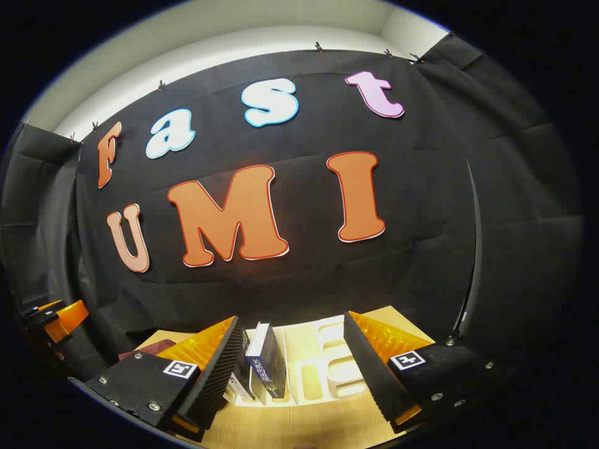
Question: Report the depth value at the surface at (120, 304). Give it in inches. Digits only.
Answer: 20.8

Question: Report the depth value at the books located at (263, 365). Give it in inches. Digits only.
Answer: 11.1

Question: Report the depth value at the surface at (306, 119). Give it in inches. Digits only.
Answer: 20.3

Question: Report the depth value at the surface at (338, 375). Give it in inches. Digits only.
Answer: 11.2

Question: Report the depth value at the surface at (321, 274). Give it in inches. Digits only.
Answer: 23.7

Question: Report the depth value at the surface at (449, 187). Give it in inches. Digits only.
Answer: 22.1

